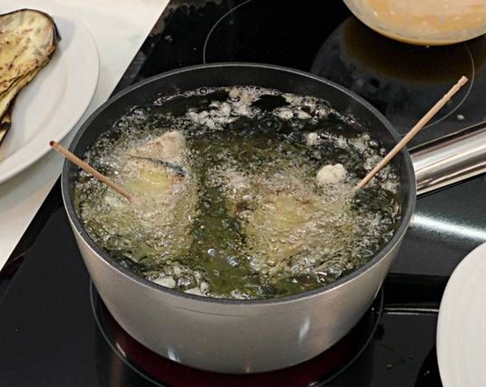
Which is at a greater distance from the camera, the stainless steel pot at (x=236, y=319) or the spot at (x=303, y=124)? the spot at (x=303, y=124)
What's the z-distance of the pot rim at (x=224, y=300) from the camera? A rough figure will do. 60 centimeters
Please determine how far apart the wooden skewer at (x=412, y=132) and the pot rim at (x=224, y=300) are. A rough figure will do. 16 centimeters
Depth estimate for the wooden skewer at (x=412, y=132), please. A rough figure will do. 66 centimeters
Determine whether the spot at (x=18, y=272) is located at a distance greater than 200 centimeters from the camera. no
